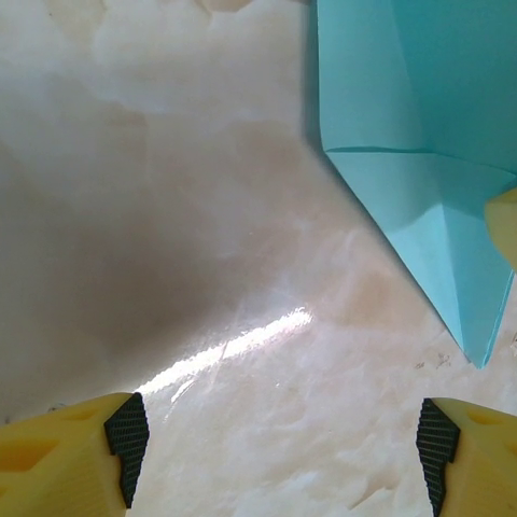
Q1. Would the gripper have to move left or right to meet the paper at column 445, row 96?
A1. right

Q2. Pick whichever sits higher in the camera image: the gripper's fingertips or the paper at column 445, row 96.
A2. the paper at column 445, row 96

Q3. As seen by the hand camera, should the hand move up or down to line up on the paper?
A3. up

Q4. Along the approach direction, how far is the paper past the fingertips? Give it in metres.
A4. 0.09

